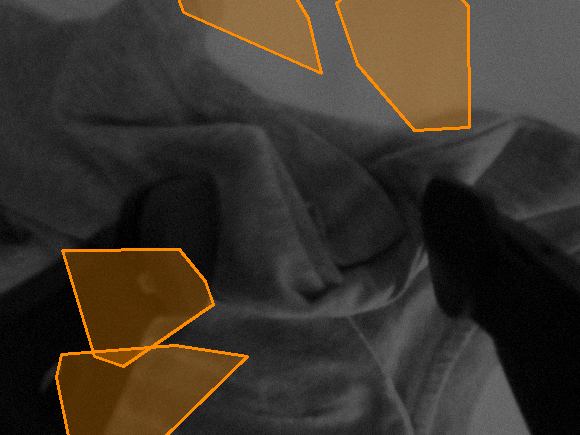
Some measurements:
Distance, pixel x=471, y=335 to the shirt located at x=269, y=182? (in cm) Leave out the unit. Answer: 8.3
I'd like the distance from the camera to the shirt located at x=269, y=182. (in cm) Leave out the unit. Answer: 10.3
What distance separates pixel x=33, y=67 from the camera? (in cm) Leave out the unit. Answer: 12.0
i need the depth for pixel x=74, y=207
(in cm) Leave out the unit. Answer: 11.7
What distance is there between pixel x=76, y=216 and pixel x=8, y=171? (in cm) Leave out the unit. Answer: 2.8
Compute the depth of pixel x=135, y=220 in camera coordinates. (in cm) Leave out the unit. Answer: 7.6
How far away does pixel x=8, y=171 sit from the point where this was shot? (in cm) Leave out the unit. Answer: 11.9
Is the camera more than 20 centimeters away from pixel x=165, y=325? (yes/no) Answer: No.
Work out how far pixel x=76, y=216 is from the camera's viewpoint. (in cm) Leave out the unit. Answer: 11.7
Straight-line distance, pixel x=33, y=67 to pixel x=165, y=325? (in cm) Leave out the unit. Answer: 9.9
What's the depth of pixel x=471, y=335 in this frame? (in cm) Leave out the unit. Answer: 10.5
